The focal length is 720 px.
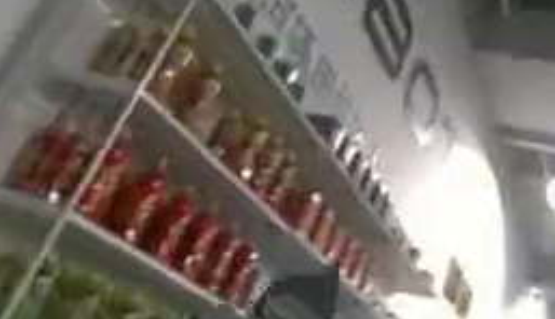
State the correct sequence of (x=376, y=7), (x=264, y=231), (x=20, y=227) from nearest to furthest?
(x=20, y=227), (x=264, y=231), (x=376, y=7)

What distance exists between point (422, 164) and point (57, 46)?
10.048 ft

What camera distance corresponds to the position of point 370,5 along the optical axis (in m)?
3.466

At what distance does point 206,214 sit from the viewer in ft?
7.587

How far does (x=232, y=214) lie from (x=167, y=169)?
0.346 metres

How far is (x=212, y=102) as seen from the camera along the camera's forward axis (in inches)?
85.43

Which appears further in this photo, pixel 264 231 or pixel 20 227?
pixel 264 231

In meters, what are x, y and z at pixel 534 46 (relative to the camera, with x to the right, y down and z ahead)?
(1.748, -0.775, 4.658)

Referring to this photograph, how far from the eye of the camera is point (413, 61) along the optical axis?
4133mm

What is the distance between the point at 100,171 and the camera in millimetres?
1957

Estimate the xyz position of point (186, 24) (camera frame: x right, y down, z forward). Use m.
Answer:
(-0.229, -0.357, 1.973)

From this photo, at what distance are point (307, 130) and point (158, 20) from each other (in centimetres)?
70.3

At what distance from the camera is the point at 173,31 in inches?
73.31

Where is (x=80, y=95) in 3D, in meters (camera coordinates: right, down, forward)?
(-0.470, -0.162, 1.928)

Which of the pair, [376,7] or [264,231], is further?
[376,7]

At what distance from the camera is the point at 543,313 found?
769.6cm

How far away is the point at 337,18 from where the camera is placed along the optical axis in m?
3.254

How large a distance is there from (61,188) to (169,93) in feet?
1.129

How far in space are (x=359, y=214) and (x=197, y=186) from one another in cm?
117.7

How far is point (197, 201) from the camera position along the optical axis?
7.537ft

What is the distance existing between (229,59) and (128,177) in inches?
16.85

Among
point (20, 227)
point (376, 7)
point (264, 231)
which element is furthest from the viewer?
point (376, 7)

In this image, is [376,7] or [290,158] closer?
[290,158]
